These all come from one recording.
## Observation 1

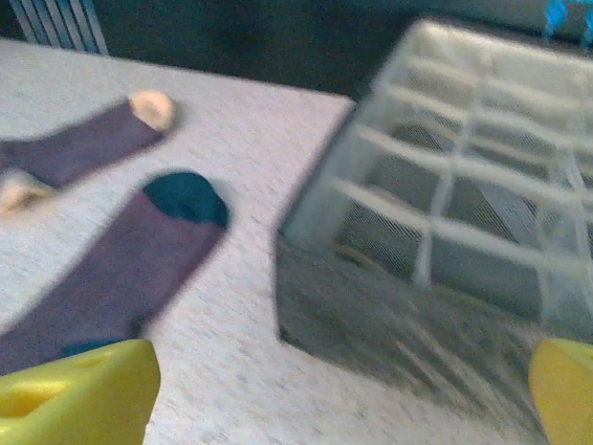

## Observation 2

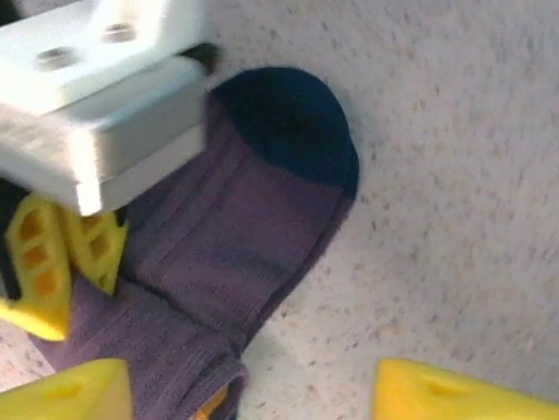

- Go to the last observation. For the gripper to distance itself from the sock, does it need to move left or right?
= right
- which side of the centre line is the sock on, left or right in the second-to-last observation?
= left
